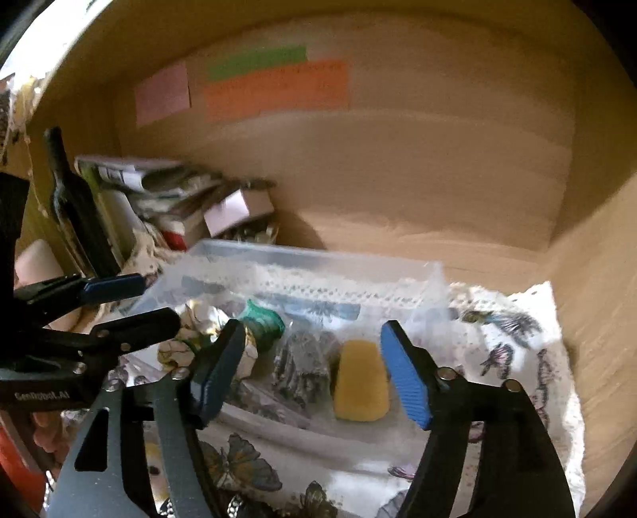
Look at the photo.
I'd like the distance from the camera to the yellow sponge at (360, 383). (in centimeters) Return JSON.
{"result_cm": 17.4}
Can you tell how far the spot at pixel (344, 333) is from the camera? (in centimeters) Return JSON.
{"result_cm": 25.4}
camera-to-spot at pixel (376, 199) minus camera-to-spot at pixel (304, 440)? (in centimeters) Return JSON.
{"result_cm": 16.4}
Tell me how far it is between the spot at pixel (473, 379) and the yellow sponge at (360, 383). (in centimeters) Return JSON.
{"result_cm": 11.6}
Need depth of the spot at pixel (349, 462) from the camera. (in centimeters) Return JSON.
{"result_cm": 14.6}
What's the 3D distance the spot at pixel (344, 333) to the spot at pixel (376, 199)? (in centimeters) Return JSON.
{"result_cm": 18.5}
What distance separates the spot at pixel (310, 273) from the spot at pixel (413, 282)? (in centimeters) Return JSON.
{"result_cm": 12.4}
